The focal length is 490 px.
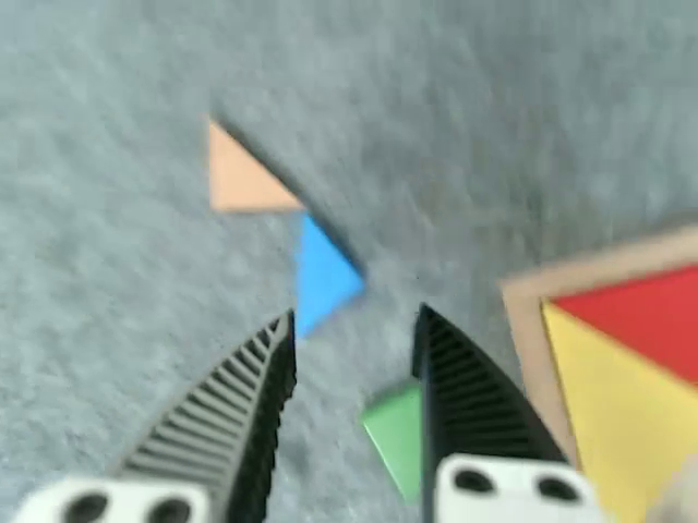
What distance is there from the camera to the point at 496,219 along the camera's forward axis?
6.93 inches

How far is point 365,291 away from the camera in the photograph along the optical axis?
18.4 cm

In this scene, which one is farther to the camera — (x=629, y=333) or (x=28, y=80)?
(x=28, y=80)

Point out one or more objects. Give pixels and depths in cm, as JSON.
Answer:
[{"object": "tan triangle", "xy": [245, 175], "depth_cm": 18.4}]

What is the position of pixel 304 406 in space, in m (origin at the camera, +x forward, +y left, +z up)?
(0.190, 0.014, -0.057)

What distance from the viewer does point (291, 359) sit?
4.79 inches

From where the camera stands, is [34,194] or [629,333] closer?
[629,333]

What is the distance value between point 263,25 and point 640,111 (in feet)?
0.447

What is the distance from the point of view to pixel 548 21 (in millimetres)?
170

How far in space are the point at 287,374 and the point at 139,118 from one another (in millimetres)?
129

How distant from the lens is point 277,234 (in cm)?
18.8

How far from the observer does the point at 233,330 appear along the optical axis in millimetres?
192

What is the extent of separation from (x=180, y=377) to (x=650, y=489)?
0.547 feet

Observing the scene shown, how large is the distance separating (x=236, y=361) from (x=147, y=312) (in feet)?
0.346

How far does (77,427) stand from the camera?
8.06 inches

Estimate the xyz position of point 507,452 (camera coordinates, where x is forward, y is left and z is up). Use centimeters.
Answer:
(7.9, -2.6, -3.1)

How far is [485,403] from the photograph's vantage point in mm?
91
